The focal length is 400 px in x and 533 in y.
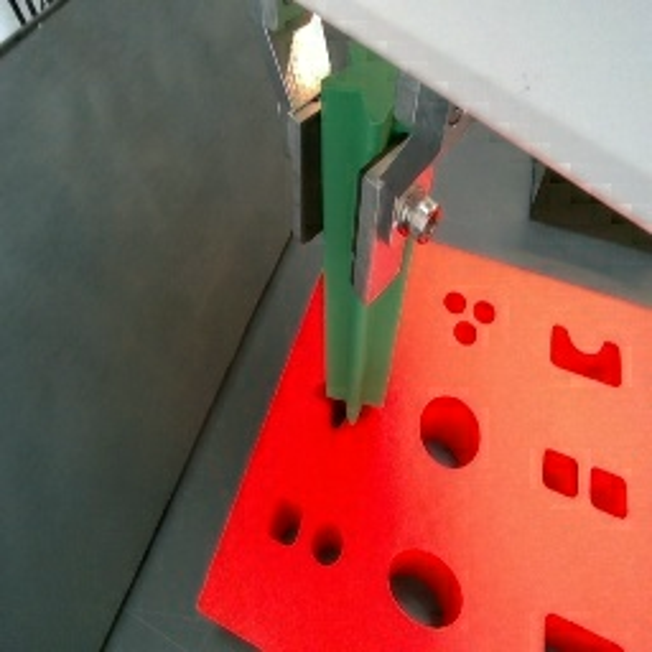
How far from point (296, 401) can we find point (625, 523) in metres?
0.188

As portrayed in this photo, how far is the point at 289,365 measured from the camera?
26.7 centimetres

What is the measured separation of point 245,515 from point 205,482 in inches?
2.87

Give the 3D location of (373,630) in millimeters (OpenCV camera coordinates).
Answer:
(27, 112, 196)

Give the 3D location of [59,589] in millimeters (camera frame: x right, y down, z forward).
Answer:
(-150, 114, 229)

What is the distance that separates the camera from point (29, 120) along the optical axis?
0.247 meters

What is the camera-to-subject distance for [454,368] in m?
0.258

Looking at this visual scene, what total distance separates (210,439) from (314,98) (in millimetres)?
228

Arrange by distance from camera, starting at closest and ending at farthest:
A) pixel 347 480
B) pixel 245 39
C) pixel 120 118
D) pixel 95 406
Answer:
1. pixel 347 480
2. pixel 95 406
3. pixel 120 118
4. pixel 245 39

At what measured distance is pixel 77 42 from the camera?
0.273 meters

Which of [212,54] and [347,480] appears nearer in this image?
[347,480]

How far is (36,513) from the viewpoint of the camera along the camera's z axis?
0.225 meters

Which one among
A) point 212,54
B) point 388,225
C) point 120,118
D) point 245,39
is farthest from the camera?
point 245,39

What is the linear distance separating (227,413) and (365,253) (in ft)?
0.705

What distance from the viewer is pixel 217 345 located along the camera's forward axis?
316mm

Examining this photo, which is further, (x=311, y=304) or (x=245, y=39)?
(x=245, y=39)

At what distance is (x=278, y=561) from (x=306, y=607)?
0.075ft

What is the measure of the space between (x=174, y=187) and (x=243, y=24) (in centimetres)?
15.2

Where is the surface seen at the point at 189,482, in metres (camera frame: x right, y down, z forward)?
(-0.093, 0.083, 0.286)

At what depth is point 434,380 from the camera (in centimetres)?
25.5

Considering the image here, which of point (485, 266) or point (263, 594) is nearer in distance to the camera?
point (263, 594)

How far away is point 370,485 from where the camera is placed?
228mm

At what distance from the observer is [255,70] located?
0.374 metres
